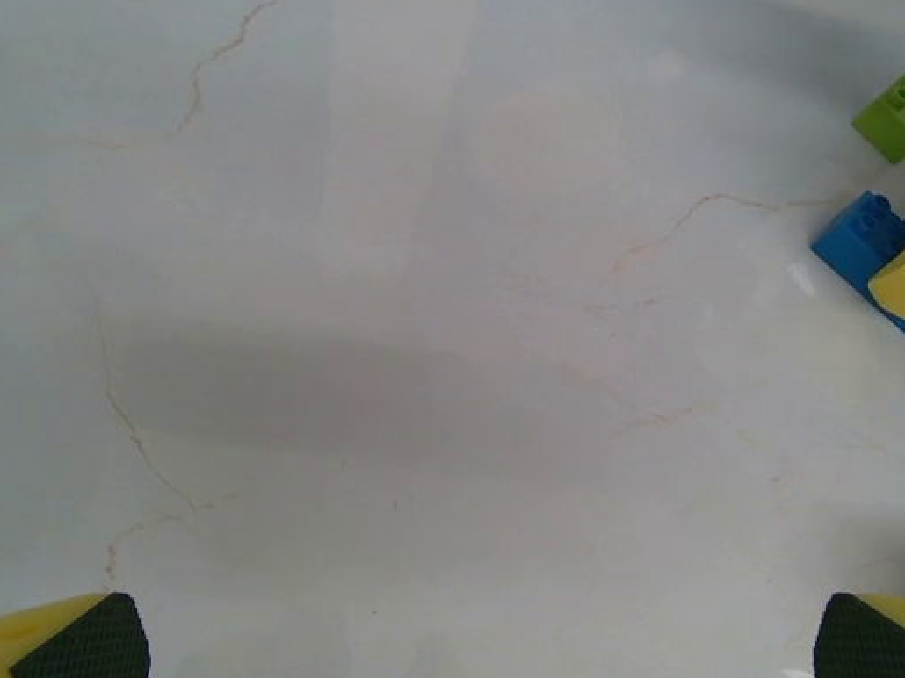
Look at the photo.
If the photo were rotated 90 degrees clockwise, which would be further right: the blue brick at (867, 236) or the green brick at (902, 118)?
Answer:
The green brick.
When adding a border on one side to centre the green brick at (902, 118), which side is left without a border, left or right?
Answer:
Left.
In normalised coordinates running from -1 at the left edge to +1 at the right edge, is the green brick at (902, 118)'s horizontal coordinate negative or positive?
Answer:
Positive.
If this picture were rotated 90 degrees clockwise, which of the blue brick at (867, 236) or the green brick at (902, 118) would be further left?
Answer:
The blue brick.
